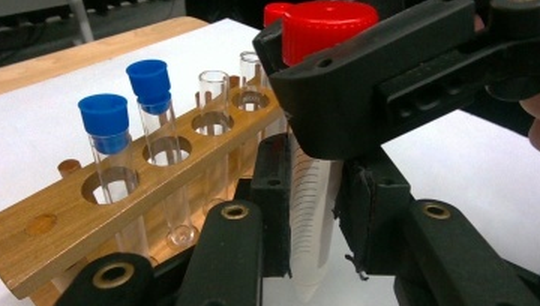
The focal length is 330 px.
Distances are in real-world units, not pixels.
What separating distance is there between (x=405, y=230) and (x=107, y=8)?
7.811 ft

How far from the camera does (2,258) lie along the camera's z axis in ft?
0.376

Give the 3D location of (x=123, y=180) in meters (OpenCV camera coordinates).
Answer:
(-0.061, 0.012, 0.140)

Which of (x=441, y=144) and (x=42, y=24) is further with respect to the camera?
(x=42, y=24)

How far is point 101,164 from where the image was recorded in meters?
0.134

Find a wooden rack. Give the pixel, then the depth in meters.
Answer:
(80, 221), 0.127 meters

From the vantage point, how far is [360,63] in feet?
0.203

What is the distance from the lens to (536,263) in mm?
222

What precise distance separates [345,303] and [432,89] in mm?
167

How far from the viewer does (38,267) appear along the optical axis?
113 millimetres

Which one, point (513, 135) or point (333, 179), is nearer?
point (333, 179)

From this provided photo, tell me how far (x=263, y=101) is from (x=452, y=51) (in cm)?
14.2

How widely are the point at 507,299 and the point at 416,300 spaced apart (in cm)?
2.3

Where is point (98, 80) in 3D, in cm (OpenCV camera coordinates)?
(-18.6, -7.9, 36.0)

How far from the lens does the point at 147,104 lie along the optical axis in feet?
0.461

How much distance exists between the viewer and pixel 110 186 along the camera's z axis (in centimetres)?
13.9

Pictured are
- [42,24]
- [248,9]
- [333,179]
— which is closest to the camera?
[333,179]

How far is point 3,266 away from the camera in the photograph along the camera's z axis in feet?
0.369
